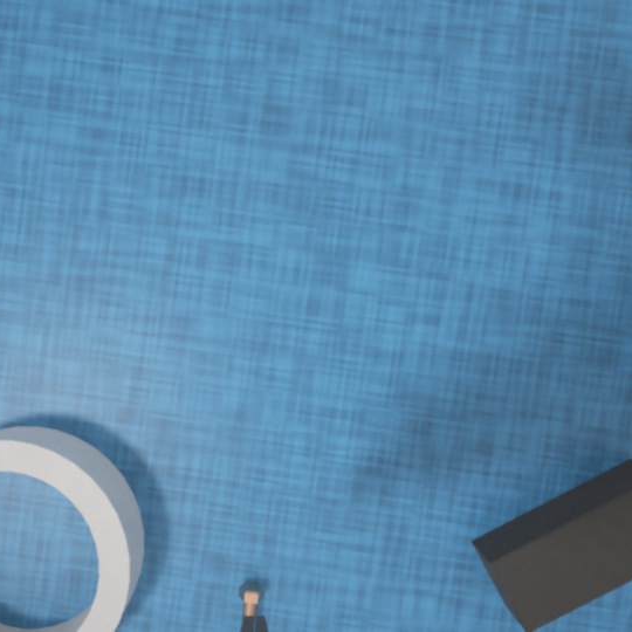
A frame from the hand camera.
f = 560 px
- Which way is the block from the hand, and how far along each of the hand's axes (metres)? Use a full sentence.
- The hand-frame displacement from the fingertips to the block is 0.125 m to the right, 0.000 m up and 0.054 m forward.
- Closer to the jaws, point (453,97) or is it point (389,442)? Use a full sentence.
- The hand is nearer to either point (453,97) or point (389,442), and that one is point (389,442).
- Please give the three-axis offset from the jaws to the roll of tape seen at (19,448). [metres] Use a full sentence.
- In the tool frame, the roll of tape is offset from the fingertips by 0.090 m to the left, 0.036 m up and 0.057 m forward.
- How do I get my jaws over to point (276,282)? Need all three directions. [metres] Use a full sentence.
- Seen from the gripper's frame, the fingertips reach point (276,282) by moving 0.009 m to the right, 0.100 m up and 0.079 m forward.
